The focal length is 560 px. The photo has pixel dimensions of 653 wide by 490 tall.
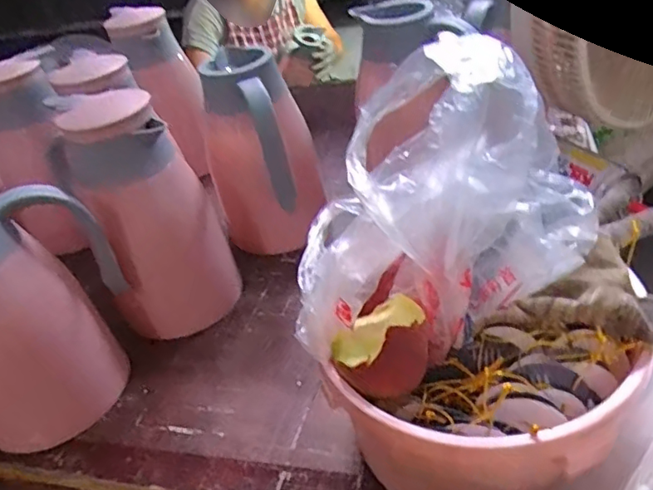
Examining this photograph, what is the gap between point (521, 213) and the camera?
34.6cm

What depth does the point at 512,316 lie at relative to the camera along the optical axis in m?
0.359

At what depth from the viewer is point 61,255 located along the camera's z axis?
74.1 cm

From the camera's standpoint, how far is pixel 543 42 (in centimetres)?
62.4

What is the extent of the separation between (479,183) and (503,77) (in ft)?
0.228

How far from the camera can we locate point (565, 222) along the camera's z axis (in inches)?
15.39

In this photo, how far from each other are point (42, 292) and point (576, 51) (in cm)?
55.8

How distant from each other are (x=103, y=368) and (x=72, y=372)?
0.027m

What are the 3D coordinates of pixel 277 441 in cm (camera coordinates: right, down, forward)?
(-4.2, 17.1, 48.6)

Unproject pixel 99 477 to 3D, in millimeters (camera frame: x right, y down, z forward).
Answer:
(-198, 203, 489)

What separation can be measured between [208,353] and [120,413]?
0.102 metres

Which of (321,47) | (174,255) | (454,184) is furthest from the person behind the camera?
(321,47)

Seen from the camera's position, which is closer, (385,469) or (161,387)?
(385,469)

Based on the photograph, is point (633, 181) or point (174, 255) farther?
point (633, 181)

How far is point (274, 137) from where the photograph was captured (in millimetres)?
600

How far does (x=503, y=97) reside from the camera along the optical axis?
34.4cm

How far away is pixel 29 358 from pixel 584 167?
608mm

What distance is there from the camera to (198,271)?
0.574 metres

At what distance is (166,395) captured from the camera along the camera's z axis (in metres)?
0.551

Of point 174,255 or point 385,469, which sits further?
point 174,255

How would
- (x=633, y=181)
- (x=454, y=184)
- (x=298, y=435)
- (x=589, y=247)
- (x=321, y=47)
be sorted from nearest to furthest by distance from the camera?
(x=454, y=184) → (x=589, y=247) → (x=298, y=435) → (x=633, y=181) → (x=321, y=47)

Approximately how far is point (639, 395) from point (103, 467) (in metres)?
0.430

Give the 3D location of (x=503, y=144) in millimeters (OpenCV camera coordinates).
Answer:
(108, -62, 344)
